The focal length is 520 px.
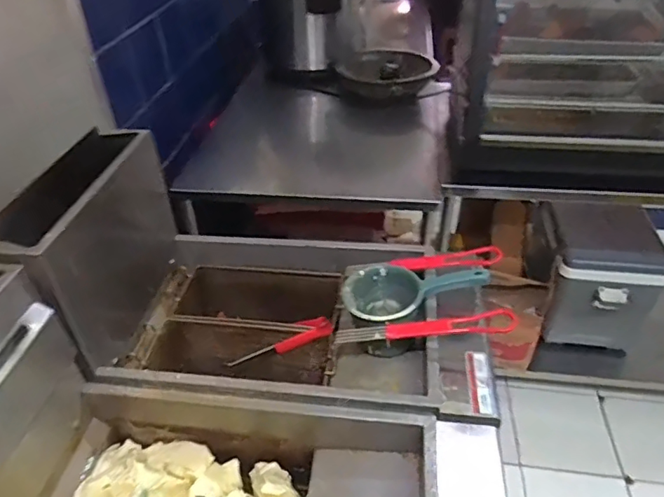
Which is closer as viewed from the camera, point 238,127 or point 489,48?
point 489,48

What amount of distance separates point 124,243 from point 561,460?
4.855 feet

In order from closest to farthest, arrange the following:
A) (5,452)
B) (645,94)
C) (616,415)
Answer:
(5,452)
(645,94)
(616,415)

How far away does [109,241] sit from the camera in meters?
1.144

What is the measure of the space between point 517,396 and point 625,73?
3.451 ft

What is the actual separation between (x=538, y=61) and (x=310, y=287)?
29.03 inches

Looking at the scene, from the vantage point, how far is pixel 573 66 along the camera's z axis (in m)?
1.248

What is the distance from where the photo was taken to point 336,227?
229.2cm

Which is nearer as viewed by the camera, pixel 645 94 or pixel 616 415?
pixel 645 94

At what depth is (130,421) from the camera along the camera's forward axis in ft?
2.833

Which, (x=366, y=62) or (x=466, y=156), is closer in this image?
(x=466, y=156)

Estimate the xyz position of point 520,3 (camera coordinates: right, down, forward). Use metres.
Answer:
(0.503, -0.656, 1.430)

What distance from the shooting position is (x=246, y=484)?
852mm

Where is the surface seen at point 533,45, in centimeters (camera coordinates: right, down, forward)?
(45.1, -45.5, 119.9)

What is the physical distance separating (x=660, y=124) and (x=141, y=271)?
1.337 meters

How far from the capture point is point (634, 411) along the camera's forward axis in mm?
1832

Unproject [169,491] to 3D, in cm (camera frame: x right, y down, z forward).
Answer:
(-26.2, 39.2, 83.1)

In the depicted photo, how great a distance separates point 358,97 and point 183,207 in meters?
0.885

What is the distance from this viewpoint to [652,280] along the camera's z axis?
1704 mm

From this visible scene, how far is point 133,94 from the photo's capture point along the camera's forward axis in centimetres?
151.1

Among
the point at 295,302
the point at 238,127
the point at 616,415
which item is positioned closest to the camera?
the point at 295,302

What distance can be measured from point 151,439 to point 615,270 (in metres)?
1.484

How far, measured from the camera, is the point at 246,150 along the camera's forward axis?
2.373m
